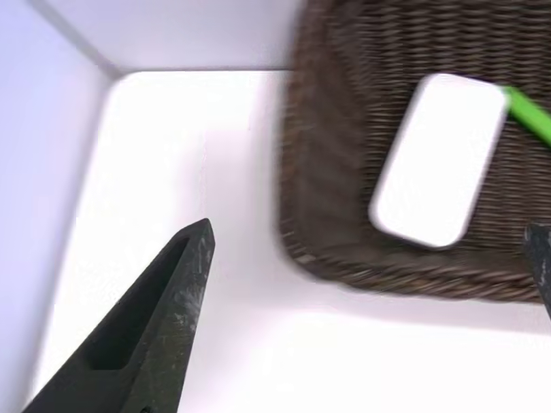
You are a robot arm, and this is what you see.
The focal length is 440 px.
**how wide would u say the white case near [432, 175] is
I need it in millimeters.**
approx. 65 mm

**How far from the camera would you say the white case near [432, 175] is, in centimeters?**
approx. 29.4 cm

